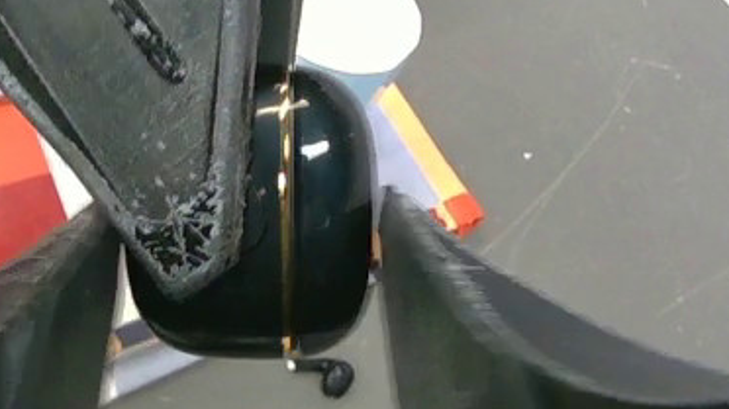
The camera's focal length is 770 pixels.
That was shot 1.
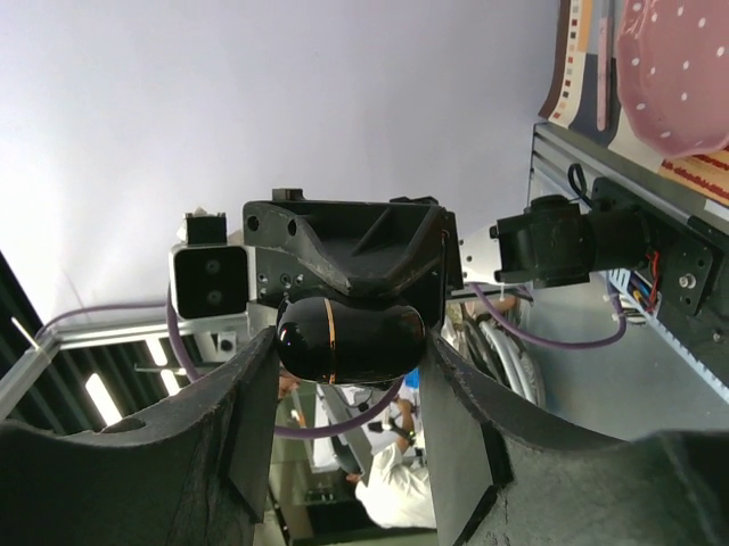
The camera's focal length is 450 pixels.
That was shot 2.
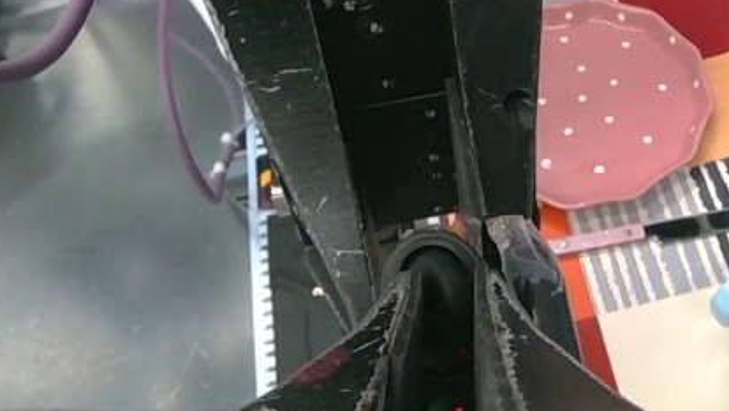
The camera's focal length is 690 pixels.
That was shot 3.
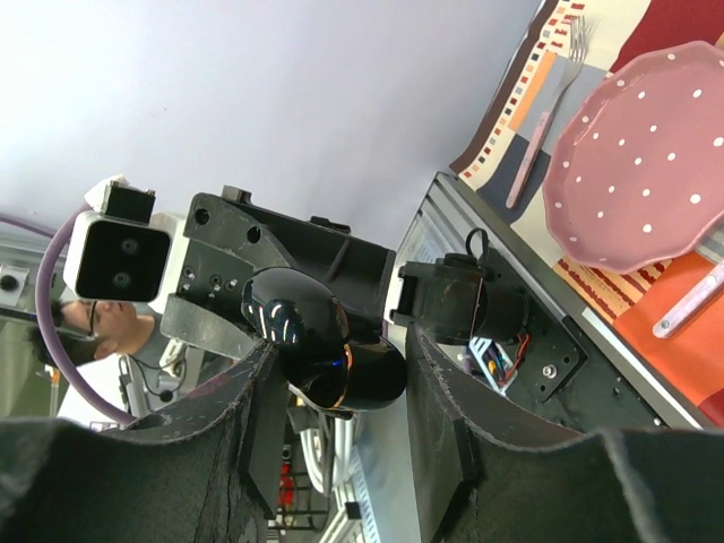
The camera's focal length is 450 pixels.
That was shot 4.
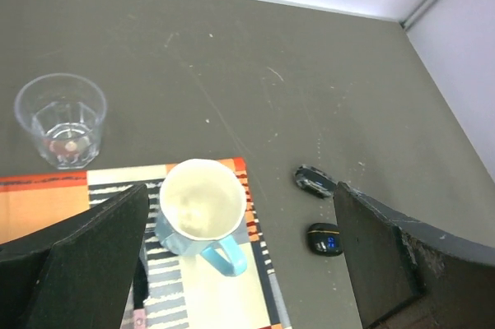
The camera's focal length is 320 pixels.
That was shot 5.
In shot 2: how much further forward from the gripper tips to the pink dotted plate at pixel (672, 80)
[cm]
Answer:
29.5
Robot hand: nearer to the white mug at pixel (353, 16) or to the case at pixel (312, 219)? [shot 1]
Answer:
case
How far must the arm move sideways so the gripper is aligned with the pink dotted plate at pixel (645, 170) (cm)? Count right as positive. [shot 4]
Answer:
25.1
